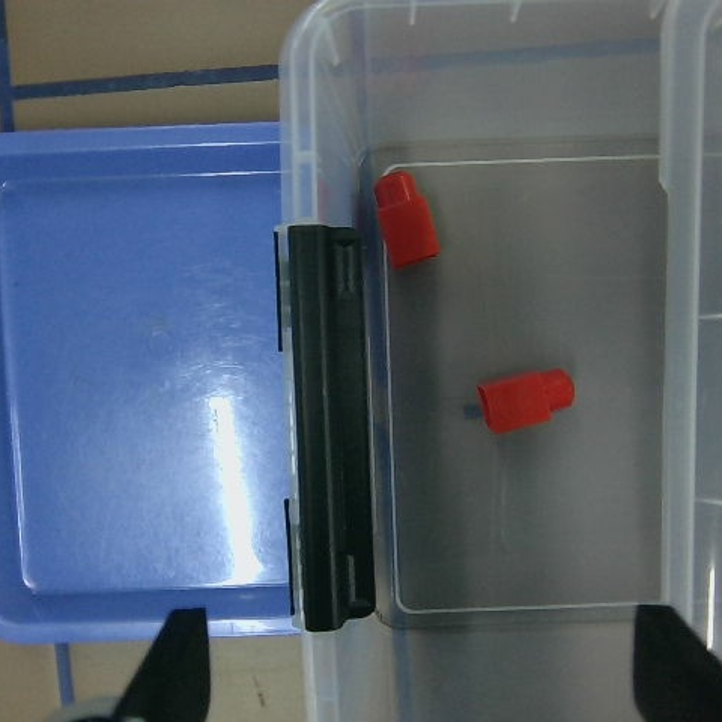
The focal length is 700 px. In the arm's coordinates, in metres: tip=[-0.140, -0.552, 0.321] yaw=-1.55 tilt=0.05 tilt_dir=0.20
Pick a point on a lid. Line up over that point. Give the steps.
Lid: pixel (115, 361)
Spot straight below the gripper: (393, 423)
Gap right in the image ≈ -0.189 m
Gap up in the image ≈ 0.043 m
Image right, in the arm's axes = (cos(yaw), sin(yaw)) = (cos(-1.55), sin(-1.55)) = (0.021, -1.000)
Image up, in the arm's axes = (-sin(yaw), cos(yaw)) = (1.000, 0.021)
Move = gap right * image right + gap up * image up = -0.189 * (0.021, -1.000) + 0.043 * (1.000, 0.021) = (0.039, 0.190) m
Goal = tip + move = (-0.140, -0.552) + (0.039, 0.190) = (-0.101, -0.362) m
Distance to move = sqrt(0.039^2 + 0.190^2) = 0.194 m
Lined up before the move (within 0.02 m)? 0.194 >= 0.02, so no
